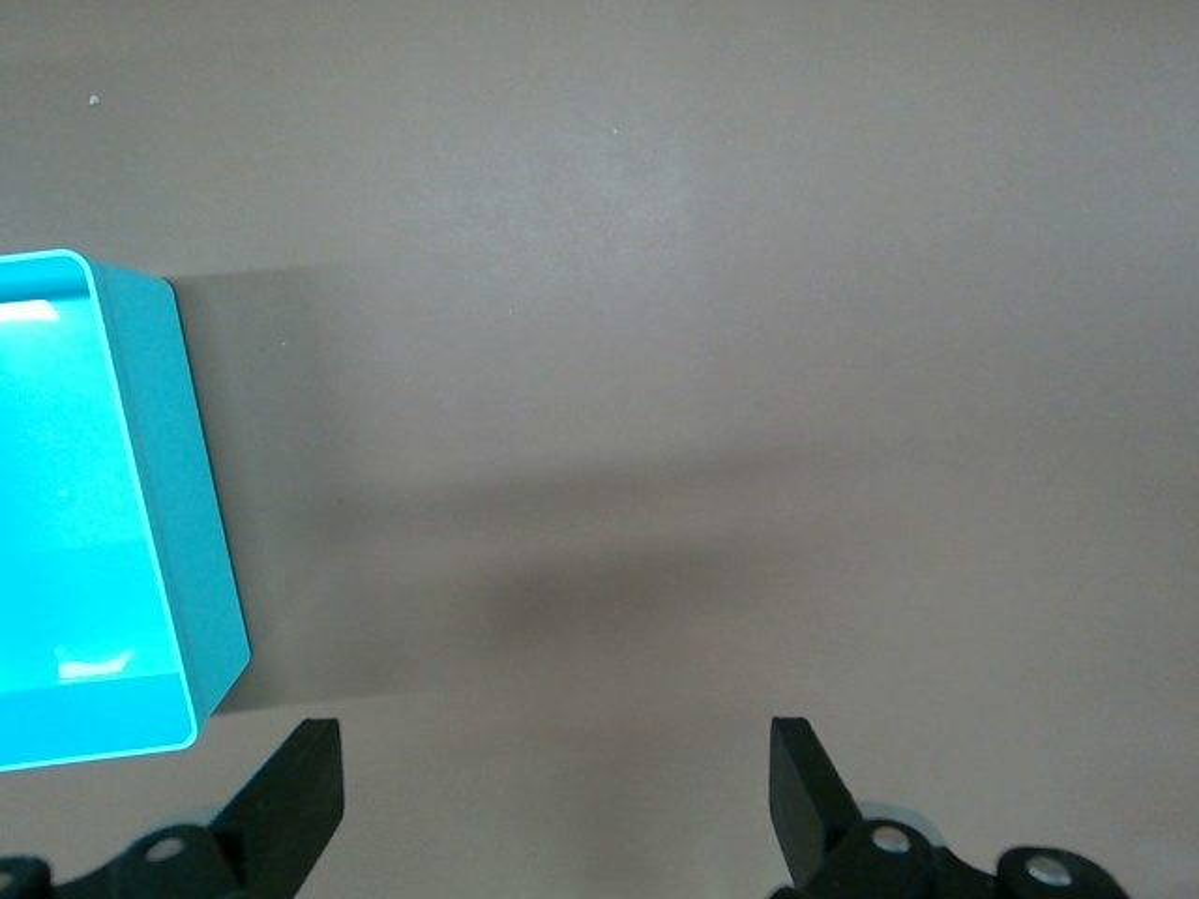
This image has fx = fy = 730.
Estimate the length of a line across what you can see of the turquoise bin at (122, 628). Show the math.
True span: about 32.4 cm
Edges: (124, 270), (124, 755)
Span in the image = 755 - 270 = 485 px
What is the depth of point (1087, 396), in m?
0.545
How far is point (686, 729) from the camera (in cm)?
59.4
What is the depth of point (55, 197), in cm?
50.2
